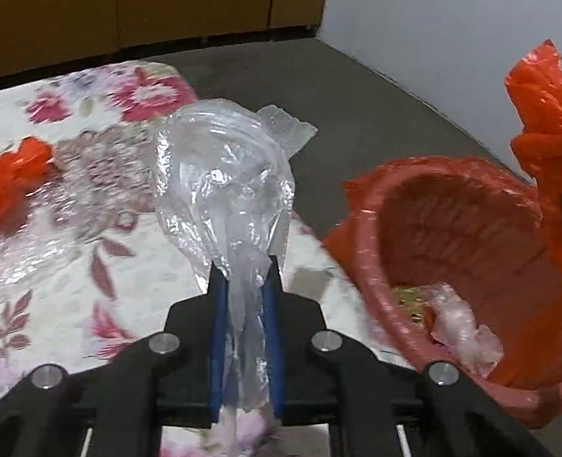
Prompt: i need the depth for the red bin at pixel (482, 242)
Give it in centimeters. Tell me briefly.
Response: Roughly 42.8 centimeters from the viewpoint.

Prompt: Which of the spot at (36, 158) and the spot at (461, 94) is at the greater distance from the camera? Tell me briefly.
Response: The spot at (461, 94), by depth.

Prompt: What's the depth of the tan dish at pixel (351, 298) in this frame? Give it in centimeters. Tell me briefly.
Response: I'd need a view that shows the tan dish, and this one doesn't.

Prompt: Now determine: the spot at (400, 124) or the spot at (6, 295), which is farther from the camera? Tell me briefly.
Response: That's the spot at (400, 124).

